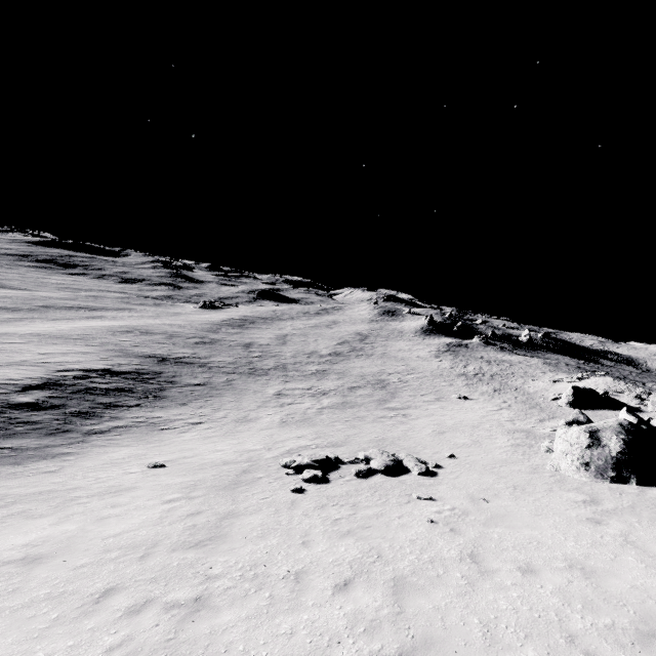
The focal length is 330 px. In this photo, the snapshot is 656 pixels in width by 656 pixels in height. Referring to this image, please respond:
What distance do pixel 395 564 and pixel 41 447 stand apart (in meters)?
18.7

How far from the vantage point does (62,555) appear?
873cm

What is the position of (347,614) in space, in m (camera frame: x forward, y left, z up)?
(6.25, -0.38, -5.46)

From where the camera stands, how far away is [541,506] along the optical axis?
10.7 metres

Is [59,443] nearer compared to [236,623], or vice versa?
[236,623]

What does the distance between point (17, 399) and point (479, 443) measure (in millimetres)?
29317

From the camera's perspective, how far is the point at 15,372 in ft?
84.1

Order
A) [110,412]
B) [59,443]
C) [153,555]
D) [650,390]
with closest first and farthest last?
[153,555] < [59,443] < [110,412] < [650,390]

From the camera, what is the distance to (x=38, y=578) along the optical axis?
7.79 metres

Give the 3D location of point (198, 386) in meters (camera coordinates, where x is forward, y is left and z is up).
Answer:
(32.69, 12.92, -5.87)

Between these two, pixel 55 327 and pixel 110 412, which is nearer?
pixel 110 412

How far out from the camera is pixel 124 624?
20.5 feet

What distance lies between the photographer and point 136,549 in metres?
8.88

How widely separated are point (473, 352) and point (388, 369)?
94.0ft

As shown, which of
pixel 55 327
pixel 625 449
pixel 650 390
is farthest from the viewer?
pixel 55 327

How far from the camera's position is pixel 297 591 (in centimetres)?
696

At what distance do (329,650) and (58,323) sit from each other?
73016mm

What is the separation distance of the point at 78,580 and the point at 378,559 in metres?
7.08

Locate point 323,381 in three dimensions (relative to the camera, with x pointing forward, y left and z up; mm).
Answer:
(42438, 597, -6962)

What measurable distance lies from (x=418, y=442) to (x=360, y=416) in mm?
8120

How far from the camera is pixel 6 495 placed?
1230 cm

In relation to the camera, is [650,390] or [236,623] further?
[650,390]

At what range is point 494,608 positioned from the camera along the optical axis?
626 cm
